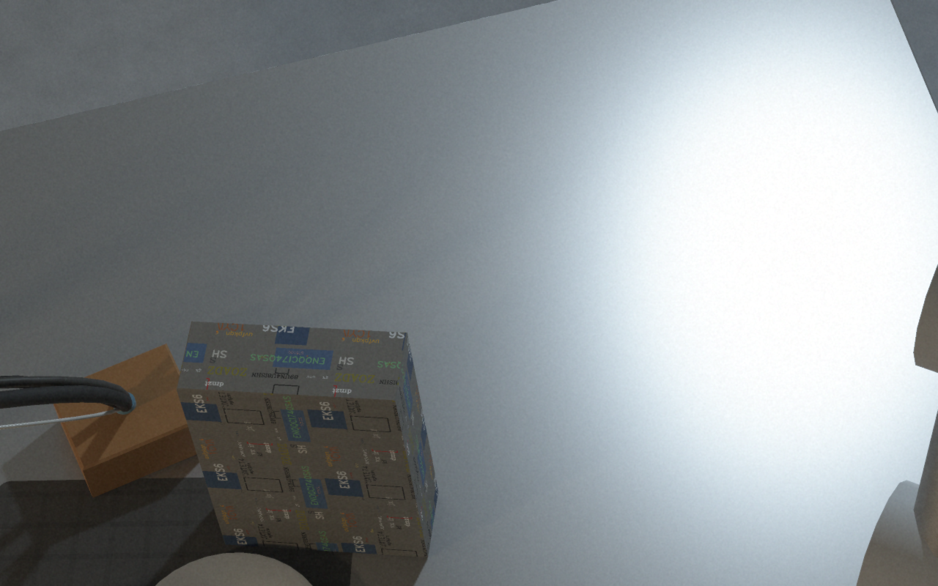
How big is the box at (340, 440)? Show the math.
True size ~ 18.9 cm
Opposite edges: (189, 432), (429, 445)
Size in the image = sqrt((429 - 189)**2 + (445 - 432)**2) = 240 px
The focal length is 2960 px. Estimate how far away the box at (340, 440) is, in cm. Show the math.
Distance from the camera = focal length * true size / size in the image = 2960 * 18.9 / 240 = 233.1 cm
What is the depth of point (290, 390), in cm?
217.1
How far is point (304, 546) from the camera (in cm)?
235.0
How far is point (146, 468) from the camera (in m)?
2.401
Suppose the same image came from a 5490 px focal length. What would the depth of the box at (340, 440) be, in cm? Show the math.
Distance from the camera = focal length * true size / size in the image = 5490 * 18.9 / 240 = 432.3 cm
